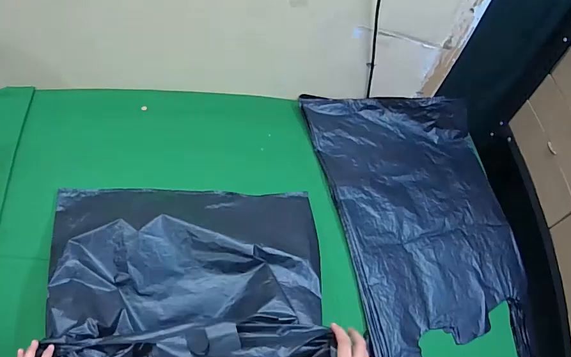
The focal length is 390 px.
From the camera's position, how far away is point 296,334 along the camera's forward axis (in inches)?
20.58

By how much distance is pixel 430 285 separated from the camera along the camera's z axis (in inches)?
31.01

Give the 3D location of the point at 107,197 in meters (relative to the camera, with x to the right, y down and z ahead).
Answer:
(-0.323, 0.031, 0.663)

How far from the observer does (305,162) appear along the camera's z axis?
85.9 cm

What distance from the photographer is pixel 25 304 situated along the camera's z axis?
0.536 m

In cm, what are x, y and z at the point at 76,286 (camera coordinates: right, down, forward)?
(-32.3, 16.8, 53.5)

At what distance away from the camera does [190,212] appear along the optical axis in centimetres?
65.8

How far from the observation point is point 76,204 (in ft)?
2.133

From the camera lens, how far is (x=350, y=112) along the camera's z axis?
3.164 ft

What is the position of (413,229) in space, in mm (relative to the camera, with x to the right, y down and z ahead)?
(292, 102, 849)

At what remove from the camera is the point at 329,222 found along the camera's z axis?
799 mm

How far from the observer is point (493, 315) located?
78.9cm
